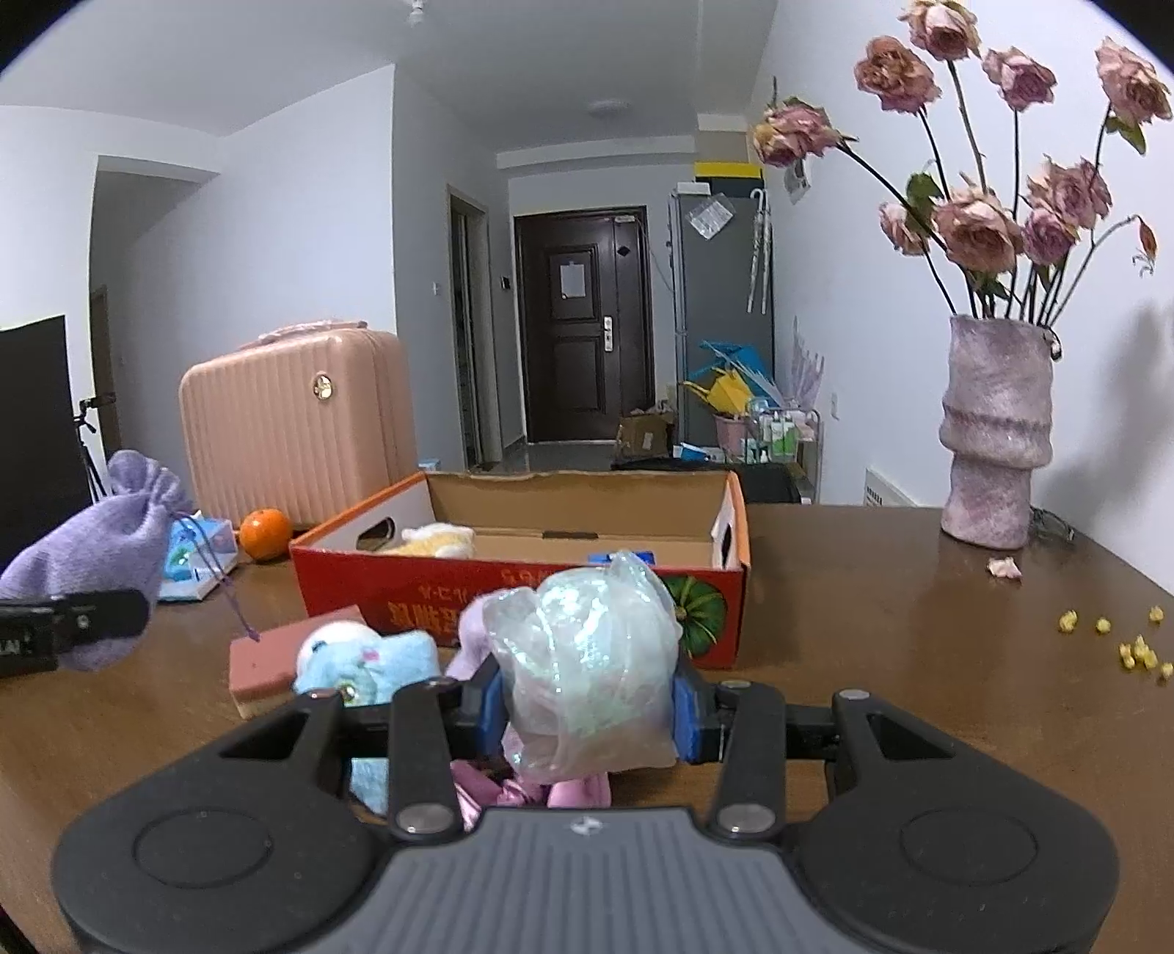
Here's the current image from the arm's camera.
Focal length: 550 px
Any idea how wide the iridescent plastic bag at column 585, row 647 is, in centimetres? ~3.8 centimetres
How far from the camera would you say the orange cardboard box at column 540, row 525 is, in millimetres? ~561 millimetres
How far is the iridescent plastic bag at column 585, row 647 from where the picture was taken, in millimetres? ~115 millimetres
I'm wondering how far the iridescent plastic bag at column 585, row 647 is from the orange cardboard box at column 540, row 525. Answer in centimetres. ~44.9 centimetres
